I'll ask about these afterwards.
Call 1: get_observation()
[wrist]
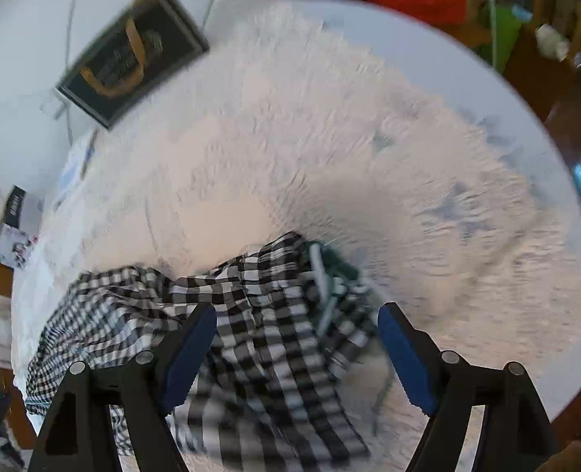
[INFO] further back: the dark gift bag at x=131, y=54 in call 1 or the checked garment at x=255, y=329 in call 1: The dark gift bag
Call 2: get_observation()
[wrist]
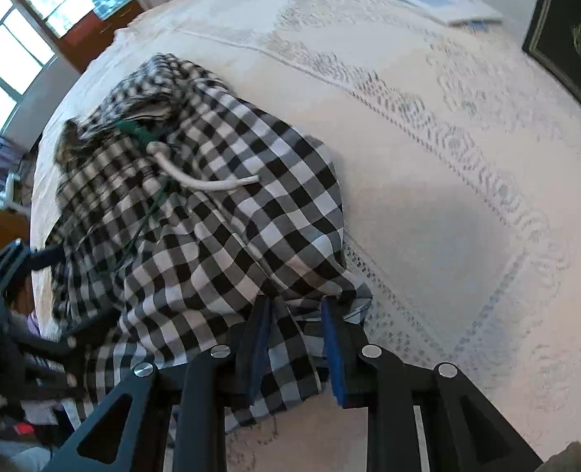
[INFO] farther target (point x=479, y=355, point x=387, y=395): Point x=479, y=355
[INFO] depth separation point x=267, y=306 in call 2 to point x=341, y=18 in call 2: 0.06m
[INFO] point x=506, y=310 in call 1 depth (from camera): 0.13m
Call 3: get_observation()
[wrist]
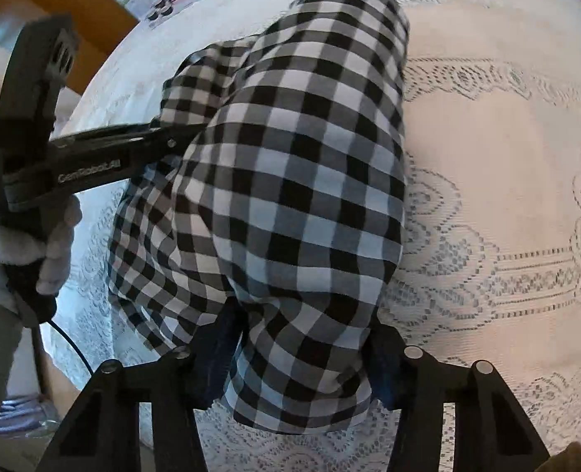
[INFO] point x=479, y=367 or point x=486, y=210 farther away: Point x=486, y=210
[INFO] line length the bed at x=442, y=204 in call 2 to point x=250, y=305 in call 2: 0.10m
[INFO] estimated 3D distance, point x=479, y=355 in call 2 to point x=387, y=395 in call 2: 0.07m
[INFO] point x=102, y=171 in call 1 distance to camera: 0.33m
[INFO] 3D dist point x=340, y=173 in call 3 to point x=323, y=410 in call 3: 0.10m
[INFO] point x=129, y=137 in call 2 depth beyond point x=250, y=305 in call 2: 0.03m
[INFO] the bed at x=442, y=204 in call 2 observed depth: 0.11m
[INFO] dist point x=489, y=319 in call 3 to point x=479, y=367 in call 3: 0.05m
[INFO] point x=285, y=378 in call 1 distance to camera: 0.15m
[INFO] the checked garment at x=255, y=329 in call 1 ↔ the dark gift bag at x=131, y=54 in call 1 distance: 0.46m
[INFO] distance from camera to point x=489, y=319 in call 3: 0.09m
